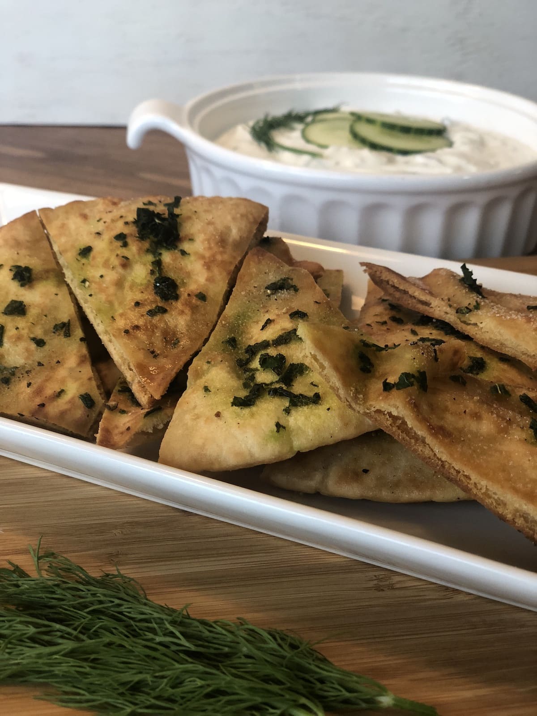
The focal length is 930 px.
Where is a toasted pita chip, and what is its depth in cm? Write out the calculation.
Pixel: (153, 274)
Endpoints: (104, 342), (211, 198)
Span in pixels = sqrt((211 - 104)^2 + (342 - 198)^2) = 179 px
Actual span: about 5.9 cm
Distance = focal length * actual span / span in pixels = 930 * 5.9 / 179 = 30.7 cm
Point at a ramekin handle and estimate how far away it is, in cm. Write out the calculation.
Pixel: (155, 121)
Endpoints: (127, 128), (184, 112)
Span in pixels = sqrt((184 - 127)^2 + (128 - 112)^2) = 59 px
Actual span: about 2.6 cm
Distance = focal length * actual span / span in pixels = 930 * 2.6 / 59 = 41.0 cm
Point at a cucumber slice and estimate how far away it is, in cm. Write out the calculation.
Pixel: (395, 139)
Endpoints: (350, 132), (449, 146)
Span in pixels = sqrt((449 - 350)^2 + (146 - 132)^2) = 100 px
Actual span: about 4.5 cm
Distance = focal length * actual span / span in pixels = 930 * 4.5 / 100 = 41.9 cm
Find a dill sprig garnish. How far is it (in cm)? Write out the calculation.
Pixel: (283, 123)
Endpoints: (251, 137), (338, 108)
Span in pixels = sqrt((338 - 251)^2 + (137 - 108)^2) = 92 px
Actual span: about 4.4 cm
Distance = focal length * actual span / span in pixels = 930 * 4.4 / 92 = 44.5 cm
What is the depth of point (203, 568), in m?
0.26
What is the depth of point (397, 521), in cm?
26.4
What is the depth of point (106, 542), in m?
0.26
